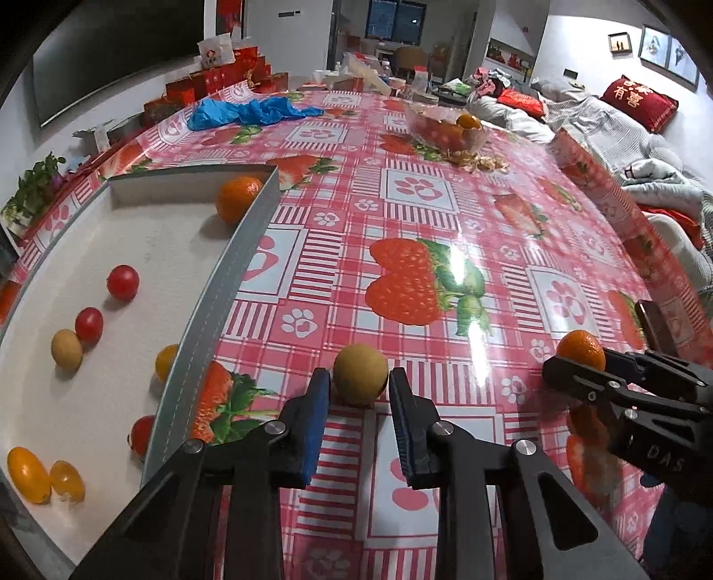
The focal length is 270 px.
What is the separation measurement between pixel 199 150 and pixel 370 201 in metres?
0.258

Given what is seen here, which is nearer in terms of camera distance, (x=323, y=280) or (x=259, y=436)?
(x=259, y=436)

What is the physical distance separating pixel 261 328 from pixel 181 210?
0.148m

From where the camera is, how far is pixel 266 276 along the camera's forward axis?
0.547 feet

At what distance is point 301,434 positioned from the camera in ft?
0.244

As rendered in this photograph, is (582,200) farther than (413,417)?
Yes

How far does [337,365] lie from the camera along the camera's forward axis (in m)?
0.114

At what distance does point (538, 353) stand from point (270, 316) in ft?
0.564

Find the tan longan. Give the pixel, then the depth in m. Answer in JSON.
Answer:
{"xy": [360, 374], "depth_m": 0.109}

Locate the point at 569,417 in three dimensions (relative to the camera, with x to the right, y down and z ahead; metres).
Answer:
(0.134, 0.072, 0.127)

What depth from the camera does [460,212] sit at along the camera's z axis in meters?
0.236

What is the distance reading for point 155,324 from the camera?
0.132m

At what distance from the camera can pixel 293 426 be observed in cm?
7.8

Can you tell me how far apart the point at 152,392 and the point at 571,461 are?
0.800ft

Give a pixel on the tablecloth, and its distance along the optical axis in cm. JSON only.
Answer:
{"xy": [446, 214], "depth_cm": 23.0}

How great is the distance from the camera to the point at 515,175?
1.073ft

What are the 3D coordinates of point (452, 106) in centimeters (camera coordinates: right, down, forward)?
(26.9, -57.2, 60.9)

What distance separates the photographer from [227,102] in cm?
35.7

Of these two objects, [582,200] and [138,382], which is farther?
[582,200]
